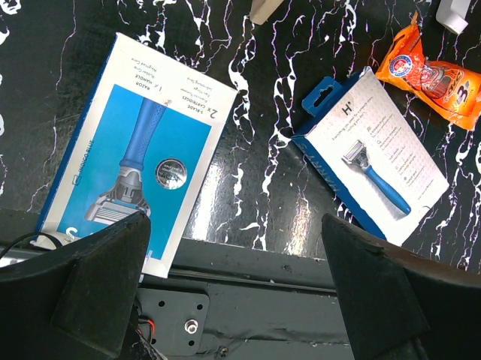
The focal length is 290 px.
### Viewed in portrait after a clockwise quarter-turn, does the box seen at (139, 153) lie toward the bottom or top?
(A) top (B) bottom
A

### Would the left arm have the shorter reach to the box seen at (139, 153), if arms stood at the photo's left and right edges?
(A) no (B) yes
B

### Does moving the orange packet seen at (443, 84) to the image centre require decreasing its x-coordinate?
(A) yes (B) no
A

